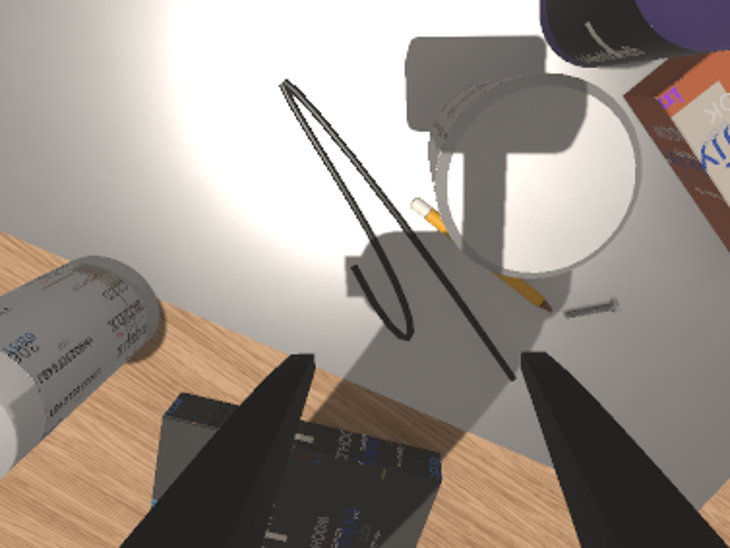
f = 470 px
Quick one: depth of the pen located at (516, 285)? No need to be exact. 28 cm.
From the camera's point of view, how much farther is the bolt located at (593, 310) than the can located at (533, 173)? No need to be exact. 13 cm.
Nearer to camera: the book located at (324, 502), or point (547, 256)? Point (547, 256).
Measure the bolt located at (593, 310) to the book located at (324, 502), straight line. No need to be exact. 22 cm.
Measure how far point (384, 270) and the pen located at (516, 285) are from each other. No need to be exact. 8 cm.
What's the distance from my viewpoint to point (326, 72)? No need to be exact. 26 cm.
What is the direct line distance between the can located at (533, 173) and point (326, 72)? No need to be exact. 15 cm.
